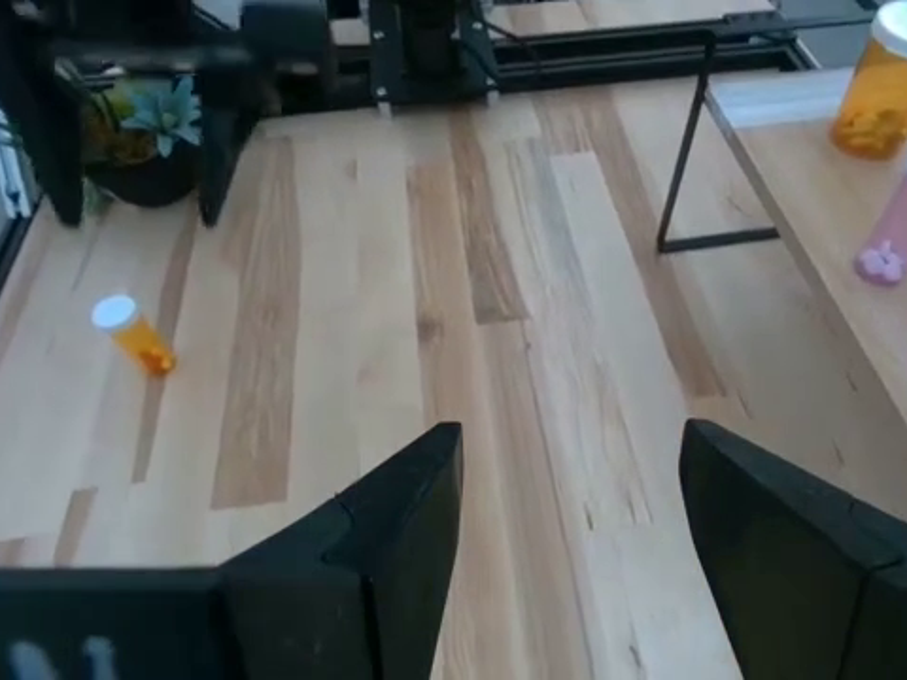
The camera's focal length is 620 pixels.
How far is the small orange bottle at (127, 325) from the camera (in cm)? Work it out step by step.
Real size: about 6.5 cm
Endpoints: (102, 300), (171, 369)
Size in pixels = sqrt((171 - 102)^2 + (369 - 300)^2) = 98 px
Distance from the camera = focal length * real size / size in pixels = 620 * 6.5 / 98 = 41.1 cm
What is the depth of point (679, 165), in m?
0.42
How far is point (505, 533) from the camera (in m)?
0.36
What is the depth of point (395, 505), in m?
0.07
